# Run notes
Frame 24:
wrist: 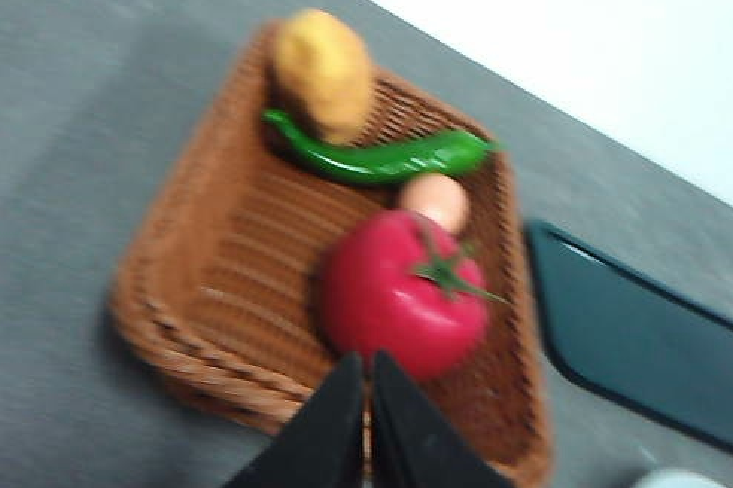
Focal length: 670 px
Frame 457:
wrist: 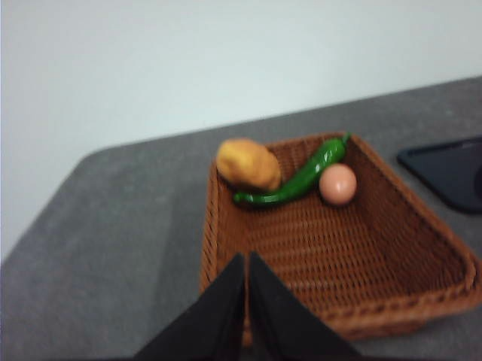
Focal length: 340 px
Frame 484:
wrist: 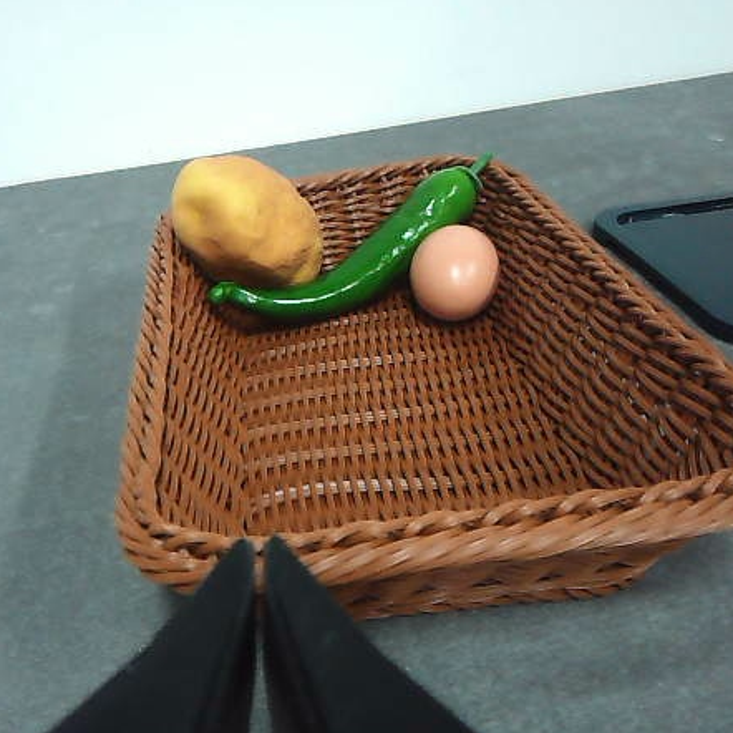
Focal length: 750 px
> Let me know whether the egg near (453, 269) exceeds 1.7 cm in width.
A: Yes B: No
A
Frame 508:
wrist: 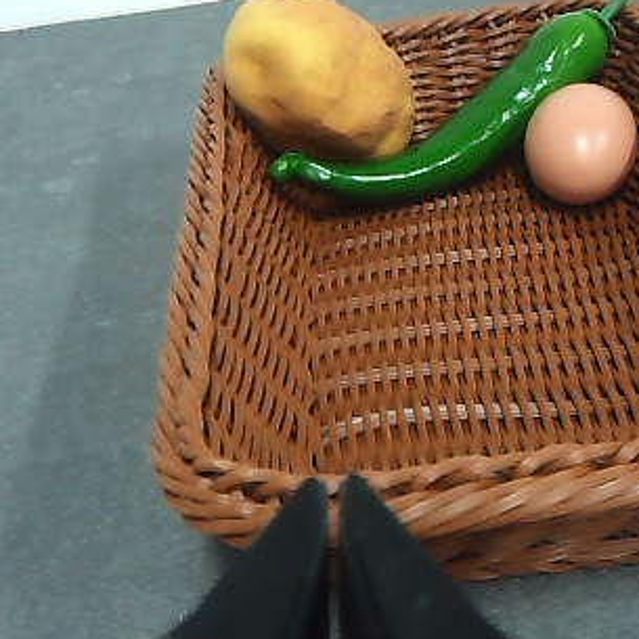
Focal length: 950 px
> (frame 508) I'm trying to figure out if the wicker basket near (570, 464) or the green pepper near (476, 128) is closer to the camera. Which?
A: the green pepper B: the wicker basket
B
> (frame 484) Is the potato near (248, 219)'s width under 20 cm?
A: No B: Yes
B
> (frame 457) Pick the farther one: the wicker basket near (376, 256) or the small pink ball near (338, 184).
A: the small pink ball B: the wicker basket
A
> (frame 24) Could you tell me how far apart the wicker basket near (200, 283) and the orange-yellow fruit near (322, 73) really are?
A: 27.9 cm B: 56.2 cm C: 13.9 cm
C
